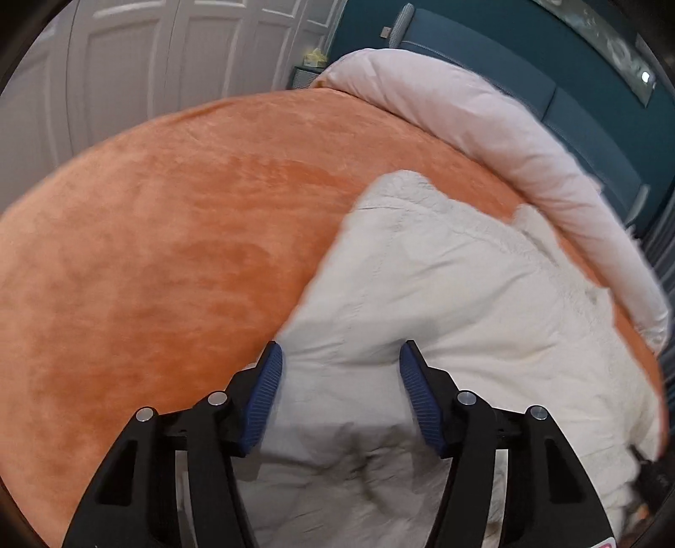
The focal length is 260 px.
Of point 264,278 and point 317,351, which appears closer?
point 317,351

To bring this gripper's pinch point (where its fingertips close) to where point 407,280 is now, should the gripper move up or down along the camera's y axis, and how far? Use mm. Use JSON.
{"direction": "up", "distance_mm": 36}

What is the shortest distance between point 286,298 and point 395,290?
0.059 meters

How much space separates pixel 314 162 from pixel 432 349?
220 mm

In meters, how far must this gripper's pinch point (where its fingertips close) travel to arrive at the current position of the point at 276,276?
0.056

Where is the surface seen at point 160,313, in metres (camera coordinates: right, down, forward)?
(-0.091, 0.016, 0.111)

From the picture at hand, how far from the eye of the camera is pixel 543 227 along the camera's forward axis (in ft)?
0.788

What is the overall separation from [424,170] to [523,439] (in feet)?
1.216

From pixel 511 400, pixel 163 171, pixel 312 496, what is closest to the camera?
pixel 312 496

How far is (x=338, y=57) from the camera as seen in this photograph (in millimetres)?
1243

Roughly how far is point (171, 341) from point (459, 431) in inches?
4.89

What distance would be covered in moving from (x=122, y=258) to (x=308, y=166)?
0.621 ft

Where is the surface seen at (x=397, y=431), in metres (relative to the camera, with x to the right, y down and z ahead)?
(0.023, 0.060, 0.093)

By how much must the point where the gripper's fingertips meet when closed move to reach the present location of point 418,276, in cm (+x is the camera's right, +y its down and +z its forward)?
(4.1, -3.8, 0.1)

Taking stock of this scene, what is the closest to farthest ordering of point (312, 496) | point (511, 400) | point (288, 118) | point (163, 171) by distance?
point (312, 496) < point (511, 400) < point (163, 171) < point (288, 118)

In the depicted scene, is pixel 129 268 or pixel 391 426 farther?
pixel 129 268

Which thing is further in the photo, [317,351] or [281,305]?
[281,305]

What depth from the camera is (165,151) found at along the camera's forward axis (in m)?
0.194

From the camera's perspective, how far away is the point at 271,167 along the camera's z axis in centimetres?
22.2

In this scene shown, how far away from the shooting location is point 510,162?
1.644 feet

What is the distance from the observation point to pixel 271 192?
198mm

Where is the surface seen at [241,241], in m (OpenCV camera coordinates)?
(-0.062, -0.026, 0.157)

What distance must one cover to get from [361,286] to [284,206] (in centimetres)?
10.4

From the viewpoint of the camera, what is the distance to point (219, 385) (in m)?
0.101

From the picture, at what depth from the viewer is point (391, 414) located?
0.314 feet

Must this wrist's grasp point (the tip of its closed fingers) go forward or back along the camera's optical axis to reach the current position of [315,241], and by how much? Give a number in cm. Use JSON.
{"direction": "forward", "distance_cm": 4.7}

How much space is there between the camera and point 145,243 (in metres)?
0.131
